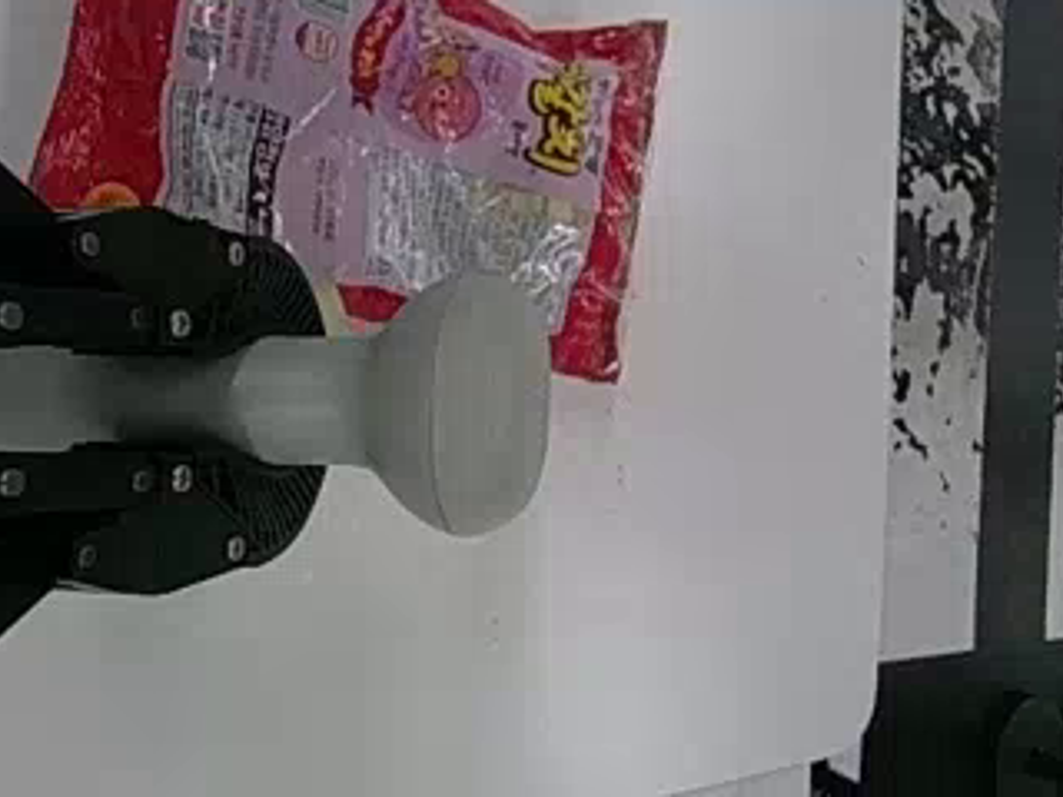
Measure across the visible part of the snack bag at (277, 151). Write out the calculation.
True span ≈ 23.0 cm
Opposite edges: (50, 119), (635, 203)
Apparent span = √((635 - 50)² + (203 - 119)²) = 591 px
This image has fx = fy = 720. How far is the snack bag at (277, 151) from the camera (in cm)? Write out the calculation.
Distance from the camera = focal length · true span / apparent span = 720 · 23.0 / 591 = 28.0 cm
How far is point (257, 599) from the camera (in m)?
0.295
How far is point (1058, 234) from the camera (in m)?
1.978
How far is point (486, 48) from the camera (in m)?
0.299
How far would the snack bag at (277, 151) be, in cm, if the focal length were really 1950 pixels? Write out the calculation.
Distance from the camera = focal length · true span / apparent span = 1950 · 23.0 / 591 = 75.9 cm
